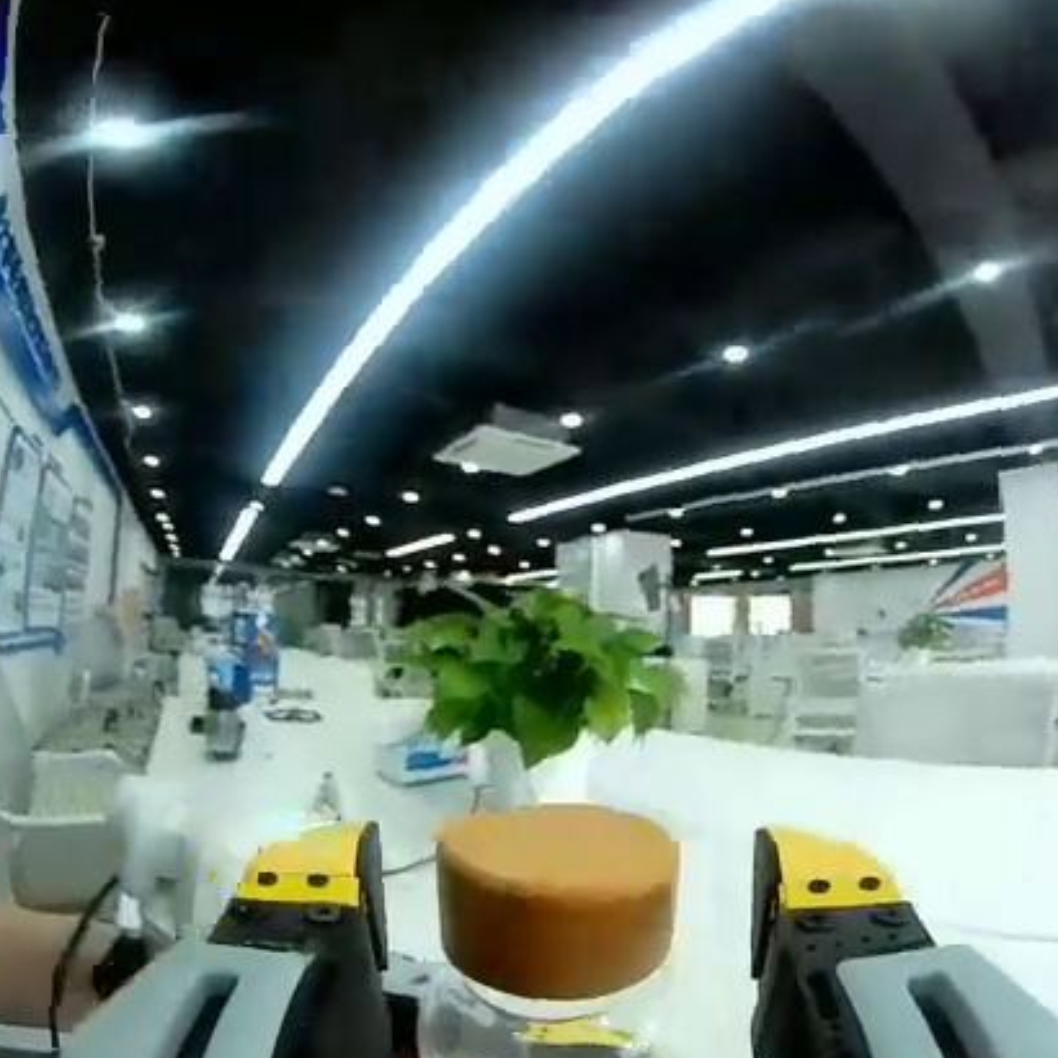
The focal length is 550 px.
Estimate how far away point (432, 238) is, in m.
1.978
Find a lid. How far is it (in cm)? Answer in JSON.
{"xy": [556, 894], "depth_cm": 8.1}
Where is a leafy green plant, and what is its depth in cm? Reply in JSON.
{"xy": [538, 669], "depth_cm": 64.6}
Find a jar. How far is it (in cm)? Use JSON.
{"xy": [574, 971], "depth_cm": 7.7}
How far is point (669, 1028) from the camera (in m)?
0.255
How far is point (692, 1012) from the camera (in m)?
0.272
